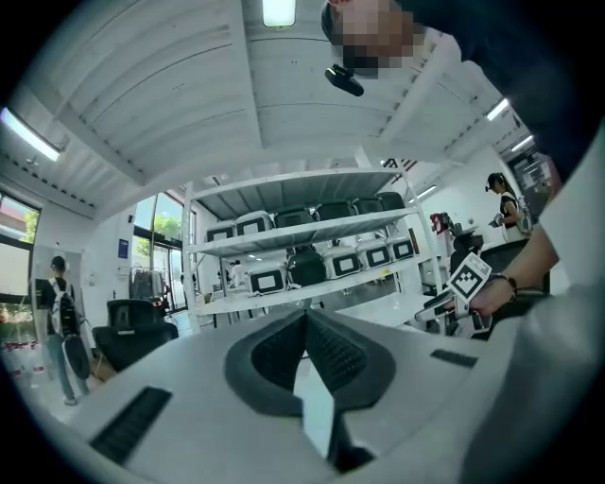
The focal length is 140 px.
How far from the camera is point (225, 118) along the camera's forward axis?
118.5 centimetres

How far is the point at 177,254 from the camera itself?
4224mm

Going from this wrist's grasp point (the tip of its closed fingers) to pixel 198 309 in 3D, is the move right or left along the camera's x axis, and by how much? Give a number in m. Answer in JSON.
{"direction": "left", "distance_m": 0.703}

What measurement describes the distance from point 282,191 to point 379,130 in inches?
77.44

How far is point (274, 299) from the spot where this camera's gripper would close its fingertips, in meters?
0.799

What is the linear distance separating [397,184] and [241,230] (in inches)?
196.57

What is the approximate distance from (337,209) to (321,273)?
20.46 inches

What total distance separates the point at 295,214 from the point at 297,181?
0.282m

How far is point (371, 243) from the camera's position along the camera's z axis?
3.761 feet

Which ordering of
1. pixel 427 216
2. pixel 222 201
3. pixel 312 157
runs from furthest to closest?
pixel 427 216 → pixel 312 157 → pixel 222 201

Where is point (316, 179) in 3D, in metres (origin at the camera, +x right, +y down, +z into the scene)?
(0.104, -0.514, 1.142)

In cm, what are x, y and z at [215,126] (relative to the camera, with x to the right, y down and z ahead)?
(-102.6, -132.0, 122.4)

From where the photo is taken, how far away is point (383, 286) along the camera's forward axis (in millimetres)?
3197

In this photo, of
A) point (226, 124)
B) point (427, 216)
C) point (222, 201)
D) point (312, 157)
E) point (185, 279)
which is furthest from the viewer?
point (427, 216)

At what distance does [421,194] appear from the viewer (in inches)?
149.05

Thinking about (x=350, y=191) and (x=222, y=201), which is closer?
(x=222, y=201)

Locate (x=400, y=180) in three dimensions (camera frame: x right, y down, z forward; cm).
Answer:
(312.1, -194.7, 389.8)

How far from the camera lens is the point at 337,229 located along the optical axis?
46.81 inches

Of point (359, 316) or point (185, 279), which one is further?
point (359, 316)

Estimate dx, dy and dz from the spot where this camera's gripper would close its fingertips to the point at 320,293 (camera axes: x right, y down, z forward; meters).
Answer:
(0.099, 0.281, 0.744)

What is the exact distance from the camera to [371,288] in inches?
131.33

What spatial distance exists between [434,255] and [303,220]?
46.39 inches

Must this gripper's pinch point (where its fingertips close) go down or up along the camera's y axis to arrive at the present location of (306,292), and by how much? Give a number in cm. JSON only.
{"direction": "down", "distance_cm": 27.2}

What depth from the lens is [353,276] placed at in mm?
965

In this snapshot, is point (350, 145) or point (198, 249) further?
point (350, 145)

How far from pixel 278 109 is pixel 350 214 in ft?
4.738

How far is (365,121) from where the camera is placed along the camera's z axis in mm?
1582
